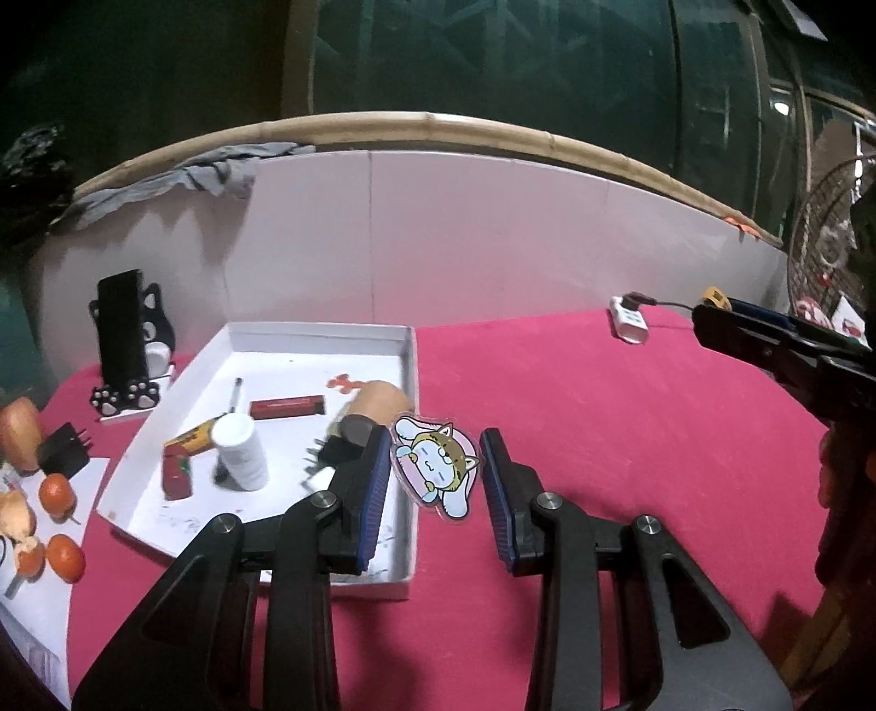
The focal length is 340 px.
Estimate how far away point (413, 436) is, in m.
0.117
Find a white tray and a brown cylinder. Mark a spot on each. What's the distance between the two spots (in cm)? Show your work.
White tray: at (278, 359), depth ≈ 39.5 cm
Brown cylinder: at (378, 401), depth ≈ 27.2 cm
Offset in the image plane ≈ 15.5 cm
Depth offset = 39.5 - 27.2 = 12.3 cm
Distance = √(offset in the image plane² + depth offset²) = √(15.5² + 12.3²) = 19.8 cm
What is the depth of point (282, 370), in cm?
37.6
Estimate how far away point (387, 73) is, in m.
0.439
